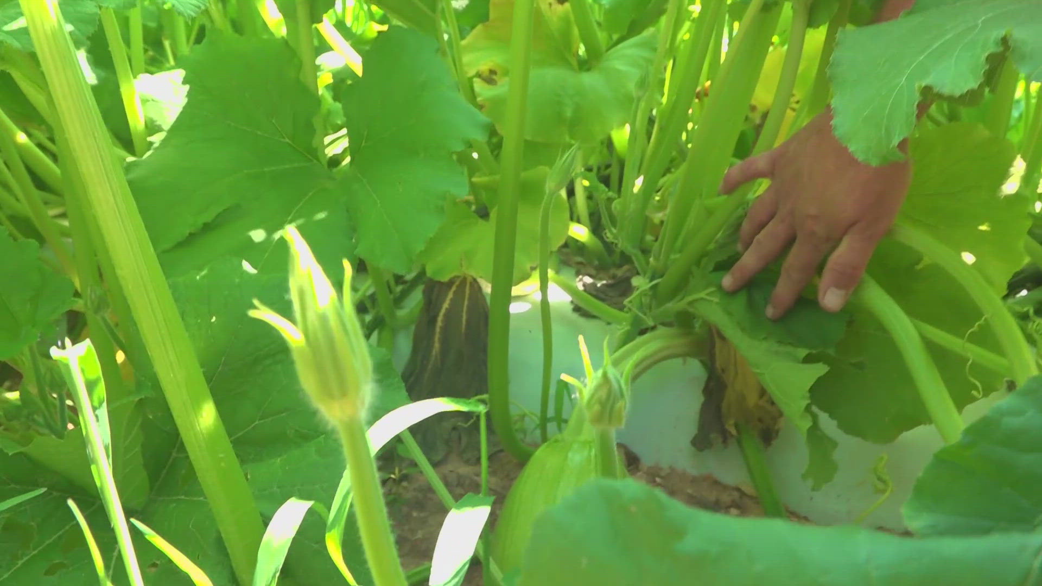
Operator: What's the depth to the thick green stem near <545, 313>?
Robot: 0.802 metres
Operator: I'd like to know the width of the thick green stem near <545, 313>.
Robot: 0.007 metres
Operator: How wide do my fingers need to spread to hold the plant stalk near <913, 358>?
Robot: 0.016 metres
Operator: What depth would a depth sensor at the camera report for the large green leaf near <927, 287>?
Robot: 0.858 metres
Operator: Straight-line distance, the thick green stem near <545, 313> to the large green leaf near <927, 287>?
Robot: 0.303 metres
